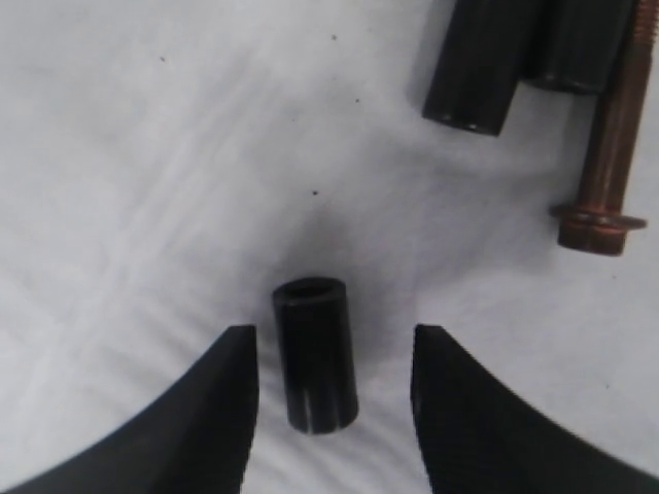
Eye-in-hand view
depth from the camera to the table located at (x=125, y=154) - 12 cm
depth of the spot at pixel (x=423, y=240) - 13 cm
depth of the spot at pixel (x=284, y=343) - 12 cm
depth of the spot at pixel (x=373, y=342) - 13 cm
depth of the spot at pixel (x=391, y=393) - 14 cm
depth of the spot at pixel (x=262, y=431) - 14 cm
